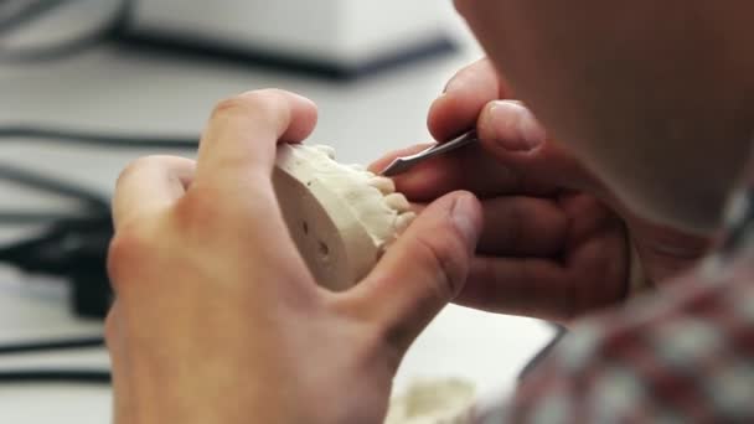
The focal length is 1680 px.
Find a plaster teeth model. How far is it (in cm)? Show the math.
Pixel: (337, 213)
Endpoints: (282, 144), (376, 262)
Size in pixels = sqrt((376 - 282)^2 + (262 - 144)^2) = 151 px
Actual size ≈ 4.8 cm
Depth = focal length * actual size / size in pixels = 1680 * 4.8 / 151 = 53.4 cm
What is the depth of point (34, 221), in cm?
78.9
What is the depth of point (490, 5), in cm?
46.3
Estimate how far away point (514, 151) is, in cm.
59.2
